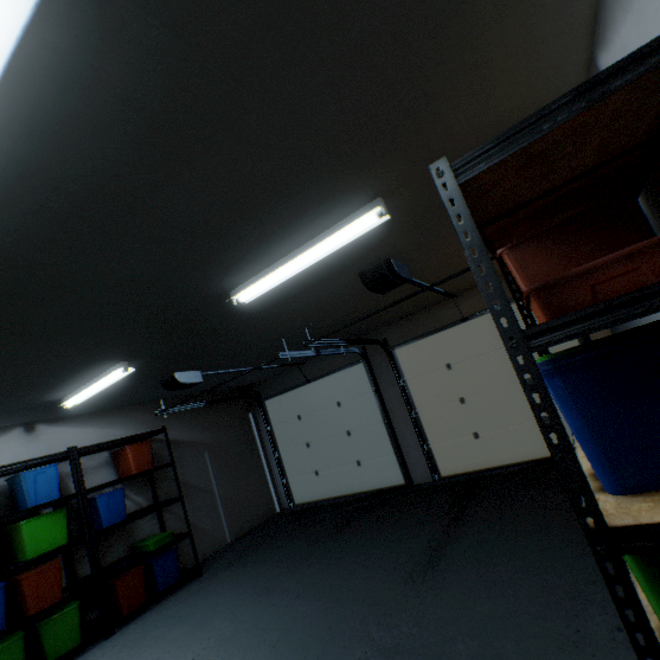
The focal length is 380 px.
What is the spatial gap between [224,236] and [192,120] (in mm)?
751

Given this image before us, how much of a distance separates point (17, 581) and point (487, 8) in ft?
17.4

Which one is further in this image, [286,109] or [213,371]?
[213,371]

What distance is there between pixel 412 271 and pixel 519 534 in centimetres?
247

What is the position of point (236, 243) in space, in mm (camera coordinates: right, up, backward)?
(-509, 464, -2050)

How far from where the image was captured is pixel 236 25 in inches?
39.5

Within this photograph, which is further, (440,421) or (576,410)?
(440,421)

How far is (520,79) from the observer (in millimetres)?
1597

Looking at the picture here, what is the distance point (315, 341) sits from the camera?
171 inches

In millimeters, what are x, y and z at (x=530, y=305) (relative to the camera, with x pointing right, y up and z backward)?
(650, 78, -1267)

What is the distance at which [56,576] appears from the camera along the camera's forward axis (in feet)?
11.7

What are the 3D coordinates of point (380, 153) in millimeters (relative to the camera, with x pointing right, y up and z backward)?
(224, 784, -1736)

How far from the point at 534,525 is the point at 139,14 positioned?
4051mm

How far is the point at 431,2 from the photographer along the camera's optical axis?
3.75 ft

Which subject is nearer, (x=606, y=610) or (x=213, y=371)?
(x=606, y=610)

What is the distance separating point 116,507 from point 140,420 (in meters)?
1.48

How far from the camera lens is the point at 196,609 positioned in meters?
3.71

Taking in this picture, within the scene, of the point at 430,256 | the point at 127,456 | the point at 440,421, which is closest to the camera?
the point at 430,256

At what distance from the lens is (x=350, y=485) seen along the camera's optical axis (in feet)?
21.0

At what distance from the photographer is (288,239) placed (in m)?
2.21

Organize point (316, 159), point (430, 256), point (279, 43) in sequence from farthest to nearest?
point (430, 256) → point (316, 159) → point (279, 43)

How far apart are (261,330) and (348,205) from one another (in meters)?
2.09

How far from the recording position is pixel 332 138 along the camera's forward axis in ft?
5.02
